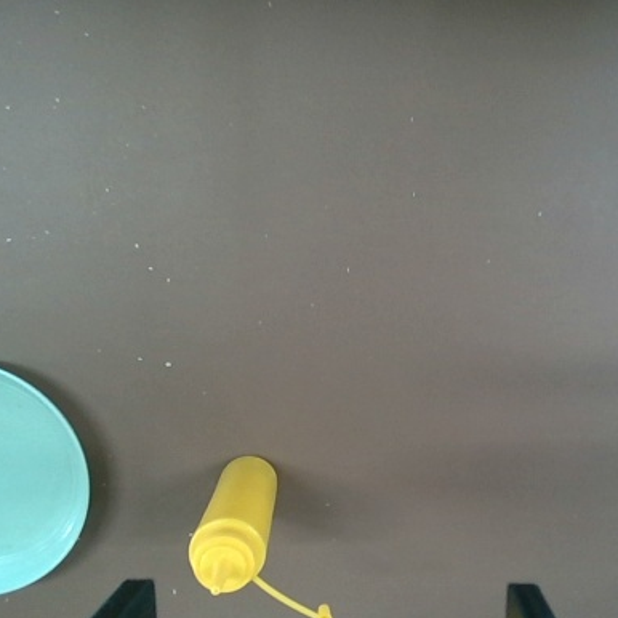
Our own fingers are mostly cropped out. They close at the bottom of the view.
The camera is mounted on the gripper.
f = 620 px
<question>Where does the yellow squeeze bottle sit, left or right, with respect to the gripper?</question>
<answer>left</answer>
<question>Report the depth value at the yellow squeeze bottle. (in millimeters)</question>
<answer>382 mm</answer>
